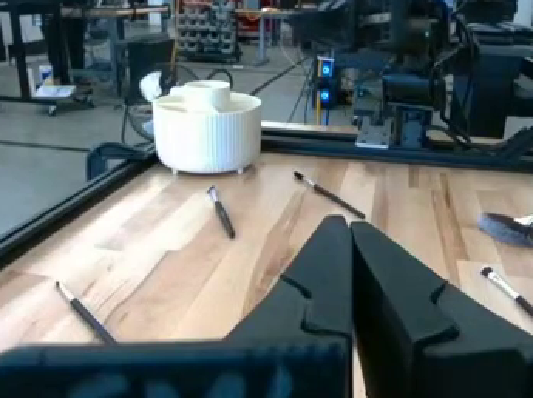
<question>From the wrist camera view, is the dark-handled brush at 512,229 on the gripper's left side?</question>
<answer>No.</answer>
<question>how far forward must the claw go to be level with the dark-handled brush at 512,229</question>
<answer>About 12.0 inches, forward only.</answer>
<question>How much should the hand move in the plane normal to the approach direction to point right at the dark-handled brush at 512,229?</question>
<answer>It's 6.8 inches to the right and 6.4 inches down.</answer>
